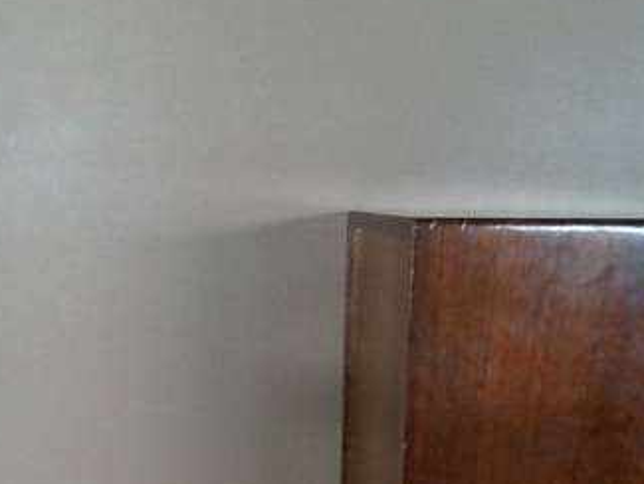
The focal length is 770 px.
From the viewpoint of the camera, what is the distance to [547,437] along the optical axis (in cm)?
39.9

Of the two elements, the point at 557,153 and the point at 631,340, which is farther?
the point at 557,153

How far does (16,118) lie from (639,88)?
0.467 meters

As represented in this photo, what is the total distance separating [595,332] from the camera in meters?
0.399

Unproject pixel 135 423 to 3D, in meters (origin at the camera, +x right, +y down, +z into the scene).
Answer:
(-0.148, 0.143, 0.586)

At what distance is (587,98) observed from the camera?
2.017 ft

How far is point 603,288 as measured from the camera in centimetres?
39.8

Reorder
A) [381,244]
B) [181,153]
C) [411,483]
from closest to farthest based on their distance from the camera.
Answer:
1. [411,483]
2. [381,244]
3. [181,153]

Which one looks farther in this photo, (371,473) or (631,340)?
(371,473)

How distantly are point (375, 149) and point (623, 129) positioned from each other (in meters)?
0.187

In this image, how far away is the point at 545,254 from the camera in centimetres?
39.4

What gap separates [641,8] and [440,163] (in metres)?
0.182

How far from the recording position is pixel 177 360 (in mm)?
588

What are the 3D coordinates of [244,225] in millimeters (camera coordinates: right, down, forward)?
(-60, -12, 590)

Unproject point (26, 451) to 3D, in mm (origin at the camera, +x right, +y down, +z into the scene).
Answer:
(-235, 166, 577)

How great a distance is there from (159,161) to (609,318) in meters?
0.337

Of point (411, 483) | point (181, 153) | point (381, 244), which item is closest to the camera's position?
point (411, 483)

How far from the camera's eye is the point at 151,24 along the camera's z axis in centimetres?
57.7

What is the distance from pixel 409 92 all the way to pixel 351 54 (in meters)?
0.051

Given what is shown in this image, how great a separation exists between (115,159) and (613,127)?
1.231 feet

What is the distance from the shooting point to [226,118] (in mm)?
585

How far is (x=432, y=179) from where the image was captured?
1.983ft

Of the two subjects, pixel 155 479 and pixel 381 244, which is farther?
pixel 155 479
